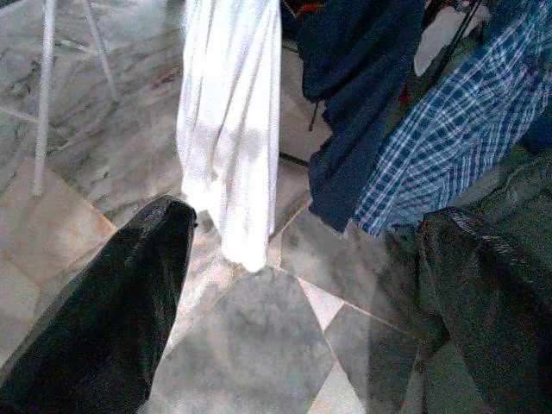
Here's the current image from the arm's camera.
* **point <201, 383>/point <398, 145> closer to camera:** point <398, 145>
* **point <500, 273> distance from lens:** 0.067 m
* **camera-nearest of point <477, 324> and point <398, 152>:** point <477, 324>
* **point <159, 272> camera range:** 0.072 m
